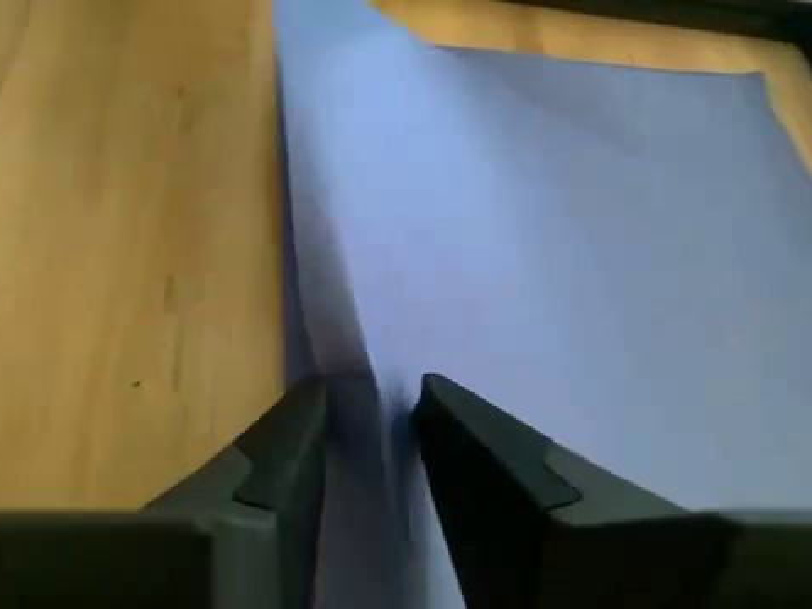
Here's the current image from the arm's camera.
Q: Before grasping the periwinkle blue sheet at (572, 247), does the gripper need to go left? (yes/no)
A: no
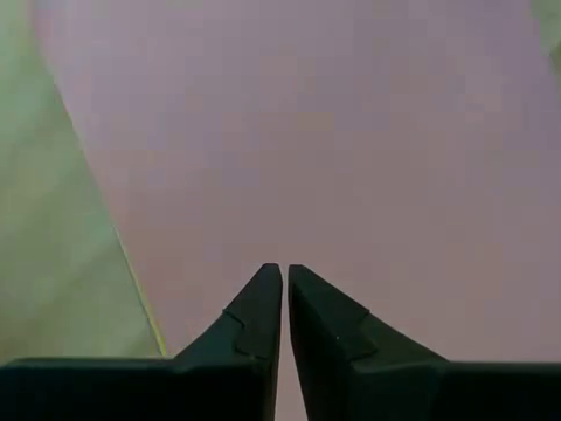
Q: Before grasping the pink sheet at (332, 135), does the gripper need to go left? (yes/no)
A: no
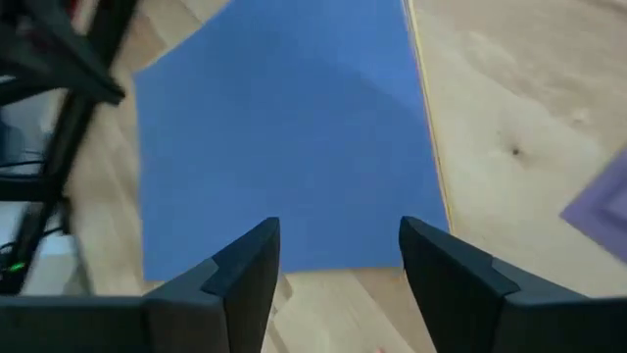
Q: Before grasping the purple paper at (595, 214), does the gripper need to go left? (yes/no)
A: no
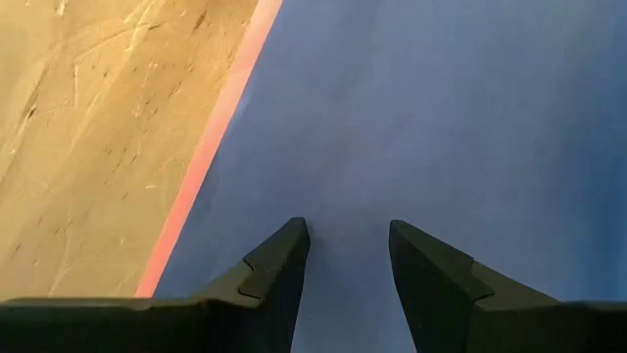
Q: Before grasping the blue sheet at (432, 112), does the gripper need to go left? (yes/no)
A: no
